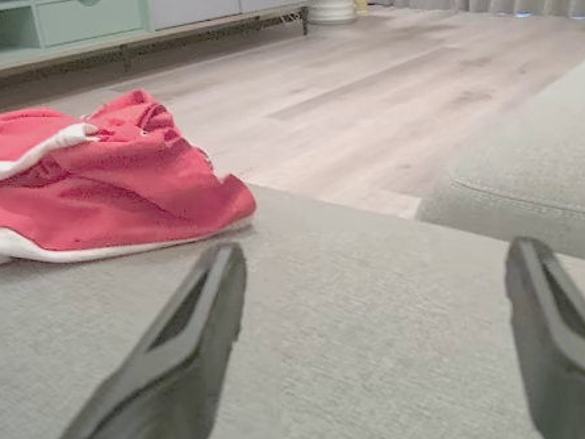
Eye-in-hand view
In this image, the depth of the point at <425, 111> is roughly 1940 millimeters.
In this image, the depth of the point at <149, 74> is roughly 2571 millimeters.
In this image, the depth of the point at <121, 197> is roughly 405 millimeters.
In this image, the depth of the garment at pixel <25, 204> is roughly 404 millimeters.
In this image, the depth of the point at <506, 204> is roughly 538 millimeters.
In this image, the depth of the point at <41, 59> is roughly 2183 millimeters.
